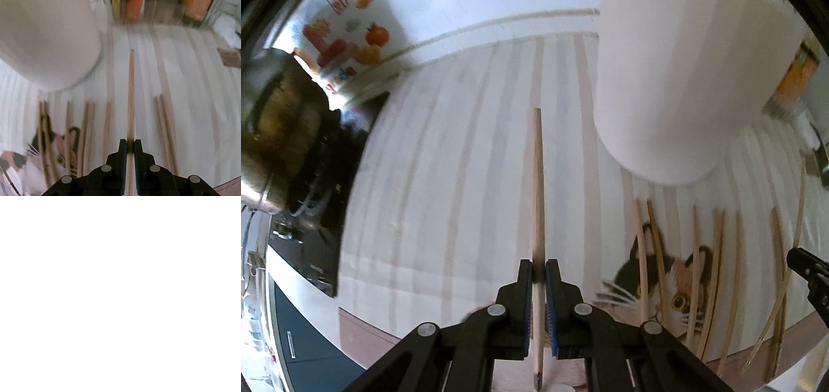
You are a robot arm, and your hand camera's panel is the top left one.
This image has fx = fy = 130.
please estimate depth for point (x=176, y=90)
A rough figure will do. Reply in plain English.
In this image, the depth of point (x=176, y=90) is roughly 18 centimeters.
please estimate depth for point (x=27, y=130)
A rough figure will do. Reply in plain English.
In this image, the depth of point (x=27, y=130) is roughly 19 centimeters.
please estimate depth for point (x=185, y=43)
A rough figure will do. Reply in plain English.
In this image, the depth of point (x=185, y=43) is roughly 21 centimeters.
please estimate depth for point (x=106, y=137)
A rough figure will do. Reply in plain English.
In this image, the depth of point (x=106, y=137) is roughly 17 centimeters.
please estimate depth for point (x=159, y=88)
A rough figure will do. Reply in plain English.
In this image, the depth of point (x=159, y=88) is roughly 19 centimeters.
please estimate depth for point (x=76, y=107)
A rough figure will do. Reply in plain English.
In this image, the depth of point (x=76, y=107) is roughly 19 centimeters.
